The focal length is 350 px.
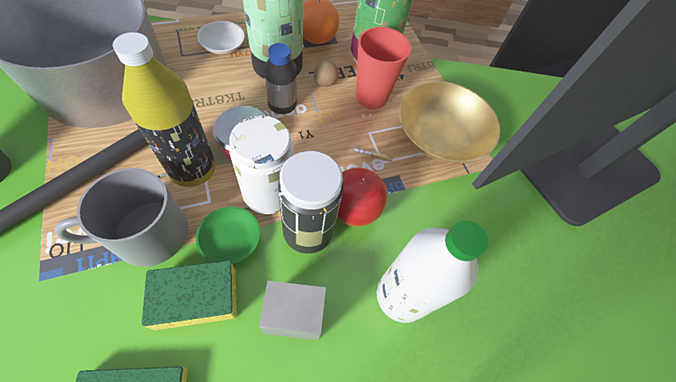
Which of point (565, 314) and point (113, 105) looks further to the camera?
point (113, 105)

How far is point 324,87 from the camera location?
60.9cm

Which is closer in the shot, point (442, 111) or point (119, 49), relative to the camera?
point (119, 49)

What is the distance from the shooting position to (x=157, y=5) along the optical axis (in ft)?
6.146

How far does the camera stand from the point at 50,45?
22.04 inches

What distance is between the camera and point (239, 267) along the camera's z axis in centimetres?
44.6

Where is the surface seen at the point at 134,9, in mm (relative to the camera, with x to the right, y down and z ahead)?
(-316, -282, 546)

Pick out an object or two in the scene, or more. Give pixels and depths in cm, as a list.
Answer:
- mug (127,216): 45.9 cm
- bowl (221,37): 63.8 cm
- cup (377,72): 51.2 cm

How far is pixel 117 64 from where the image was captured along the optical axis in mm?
462

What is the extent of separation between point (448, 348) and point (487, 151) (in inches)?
11.10

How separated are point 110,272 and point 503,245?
0.515 metres

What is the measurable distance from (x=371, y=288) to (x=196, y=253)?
22.7 centimetres

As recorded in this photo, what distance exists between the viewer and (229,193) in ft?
1.619

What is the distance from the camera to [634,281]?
490mm

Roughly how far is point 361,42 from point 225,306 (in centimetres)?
40.7

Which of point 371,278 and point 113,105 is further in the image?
point 113,105

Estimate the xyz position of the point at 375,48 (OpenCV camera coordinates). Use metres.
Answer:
(0.060, -0.226, 0.556)

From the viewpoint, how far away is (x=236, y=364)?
394 mm
